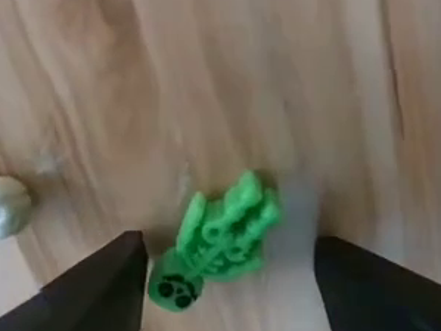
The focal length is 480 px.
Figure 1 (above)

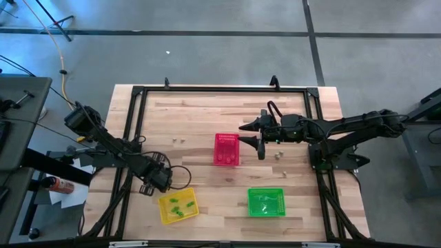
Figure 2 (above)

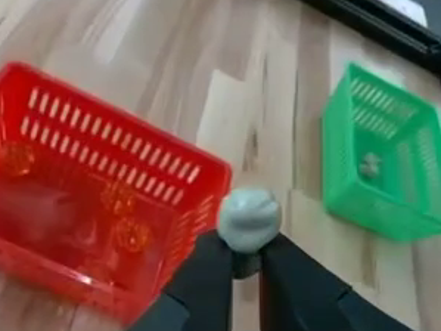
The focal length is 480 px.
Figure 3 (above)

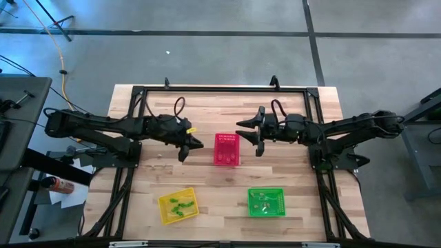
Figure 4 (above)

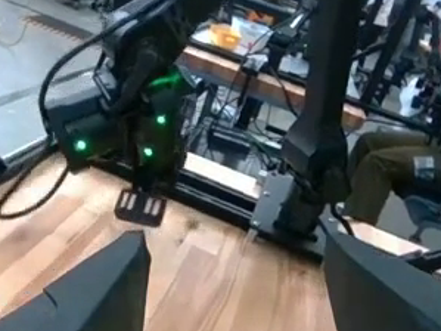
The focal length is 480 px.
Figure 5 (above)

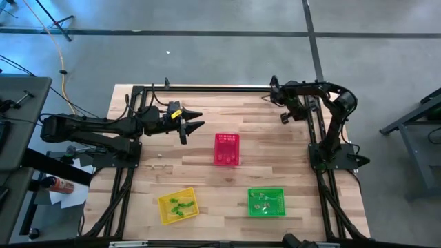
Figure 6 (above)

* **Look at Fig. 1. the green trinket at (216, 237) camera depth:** 10.1 cm
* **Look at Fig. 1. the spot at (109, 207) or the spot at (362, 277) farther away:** the spot at (109, 207)
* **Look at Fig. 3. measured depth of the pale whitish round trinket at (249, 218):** 9.8 cm
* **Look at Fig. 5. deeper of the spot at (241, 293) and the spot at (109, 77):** the spot at (241, 293)
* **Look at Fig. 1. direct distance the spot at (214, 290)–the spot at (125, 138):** 4.3 cm
